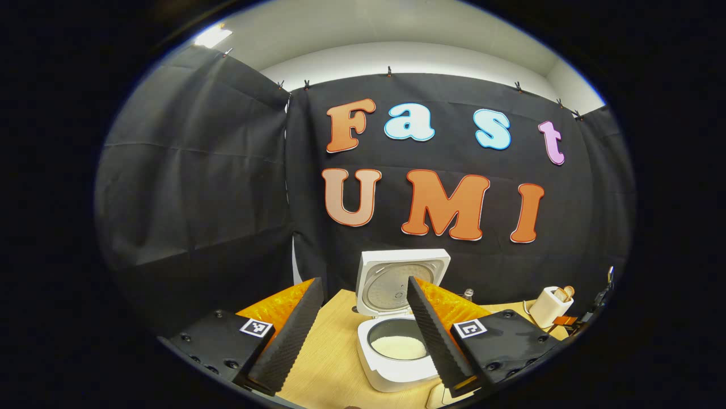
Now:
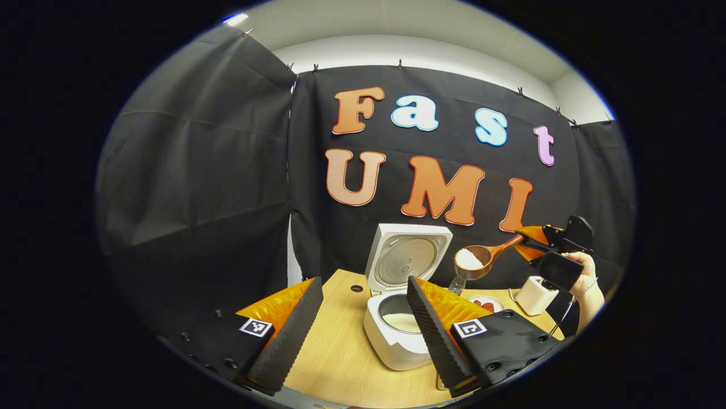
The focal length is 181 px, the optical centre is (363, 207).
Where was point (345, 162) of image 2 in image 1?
[341, 181]
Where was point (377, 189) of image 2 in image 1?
[375, 208]
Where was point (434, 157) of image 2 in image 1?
[432, 169]
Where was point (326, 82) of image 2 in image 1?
[319, 97]
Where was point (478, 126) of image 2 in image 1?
[479, 129]
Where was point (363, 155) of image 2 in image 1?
[358, 174]
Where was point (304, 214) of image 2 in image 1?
[307, 235]
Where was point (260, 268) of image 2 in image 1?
[264, 289]
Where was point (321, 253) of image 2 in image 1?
[328, 273]
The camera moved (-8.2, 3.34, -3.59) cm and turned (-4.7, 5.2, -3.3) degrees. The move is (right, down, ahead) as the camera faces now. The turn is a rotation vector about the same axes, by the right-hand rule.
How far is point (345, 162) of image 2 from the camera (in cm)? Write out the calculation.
Same point in image 1: (341, 181)
Lens distortion: too large to triangulate
Estimated depth ≈ 87.9 cm
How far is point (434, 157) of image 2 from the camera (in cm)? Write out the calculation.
Same point in image 1: (432, 169)
Lens distortion: too large to triangulate
Estimated depth ≈ 75.4 cm
